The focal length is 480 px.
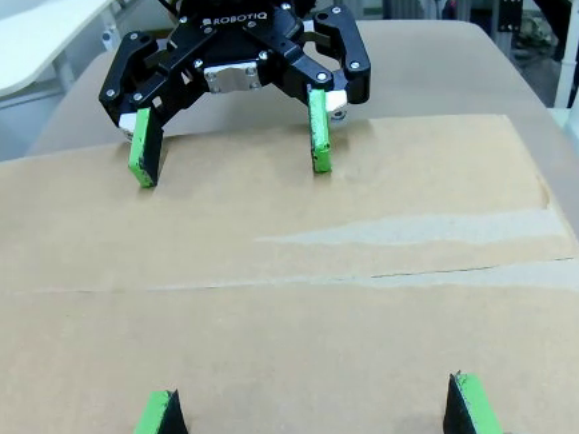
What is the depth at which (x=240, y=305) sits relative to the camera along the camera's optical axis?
18.8 centimetres

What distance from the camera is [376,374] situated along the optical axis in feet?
0.512

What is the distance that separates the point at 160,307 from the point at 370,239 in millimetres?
93

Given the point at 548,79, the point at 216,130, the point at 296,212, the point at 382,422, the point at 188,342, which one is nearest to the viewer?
the point at 382,422

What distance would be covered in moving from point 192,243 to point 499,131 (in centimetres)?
18.3

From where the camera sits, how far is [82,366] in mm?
171

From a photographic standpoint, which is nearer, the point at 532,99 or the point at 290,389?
the point at 290,389

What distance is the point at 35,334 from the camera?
0.604ft

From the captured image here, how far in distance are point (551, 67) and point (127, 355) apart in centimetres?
273.0

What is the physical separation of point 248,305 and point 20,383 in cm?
10.0

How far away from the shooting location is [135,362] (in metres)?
0.171

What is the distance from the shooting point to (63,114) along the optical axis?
0.560m

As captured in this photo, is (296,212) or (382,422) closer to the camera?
(382,422)

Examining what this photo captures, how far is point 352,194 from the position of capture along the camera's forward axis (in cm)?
23.1

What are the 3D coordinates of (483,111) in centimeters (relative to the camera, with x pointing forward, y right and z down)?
(47.2, 20.2, -11.2)

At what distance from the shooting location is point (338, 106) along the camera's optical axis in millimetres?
245

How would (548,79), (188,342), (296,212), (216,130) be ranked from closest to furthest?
1. (188,342)
2. (296,212)
3. (216,130)
4. (548,79)

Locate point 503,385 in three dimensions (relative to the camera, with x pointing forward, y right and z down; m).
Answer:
(0.146, 0.073, 0.056)

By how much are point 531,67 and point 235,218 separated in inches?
101.15

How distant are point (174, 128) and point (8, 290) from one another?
0.315 meters

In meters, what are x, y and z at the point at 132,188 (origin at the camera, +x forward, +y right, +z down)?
(0.254, -0.085, -0.016)

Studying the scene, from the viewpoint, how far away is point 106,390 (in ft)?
0.532
